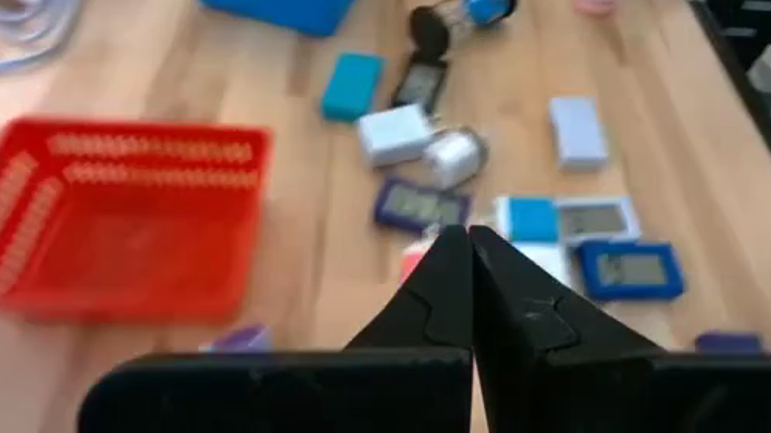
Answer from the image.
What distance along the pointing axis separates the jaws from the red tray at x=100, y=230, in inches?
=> About 7.1 in
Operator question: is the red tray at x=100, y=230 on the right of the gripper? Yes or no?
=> No
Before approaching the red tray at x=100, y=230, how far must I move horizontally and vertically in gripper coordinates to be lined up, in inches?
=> Left 8.5 in, then down 3.7 in
